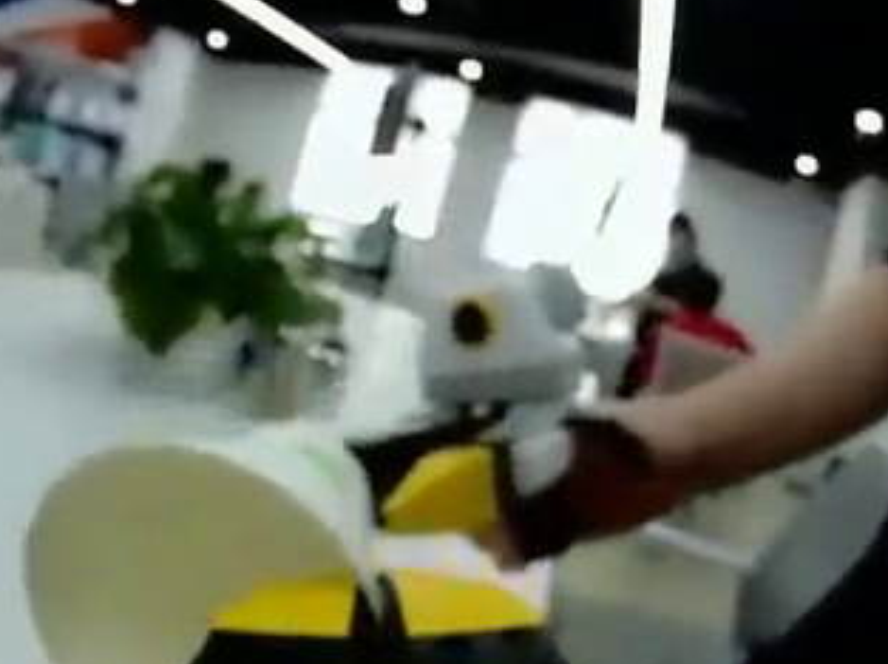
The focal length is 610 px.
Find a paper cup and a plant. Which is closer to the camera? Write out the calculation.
Paper cup: pixel (148, 537), depth ≈ 10.1 cm
Plant: pixel (194, 245), depth ≈ 75.5 cm
Comparison: 10.1 < 75.5
Closer: paper cup
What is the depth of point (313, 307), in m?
0.83
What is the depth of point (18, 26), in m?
4.35
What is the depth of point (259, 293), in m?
0.82
